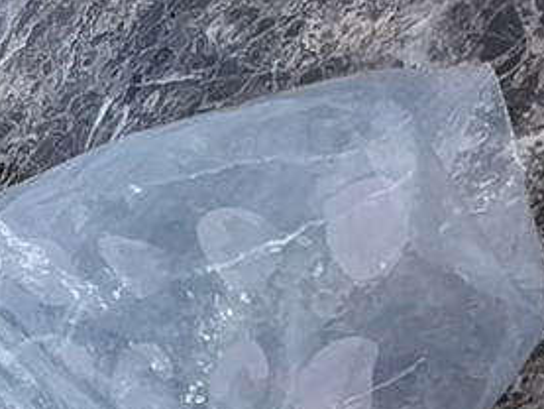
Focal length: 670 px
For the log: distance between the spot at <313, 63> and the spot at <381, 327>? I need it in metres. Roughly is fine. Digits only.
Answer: 0.08
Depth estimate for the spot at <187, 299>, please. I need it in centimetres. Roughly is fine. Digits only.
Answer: 19
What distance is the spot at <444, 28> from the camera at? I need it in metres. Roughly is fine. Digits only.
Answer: 0.17
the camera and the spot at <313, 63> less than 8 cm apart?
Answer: no
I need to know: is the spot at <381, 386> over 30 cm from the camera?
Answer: no
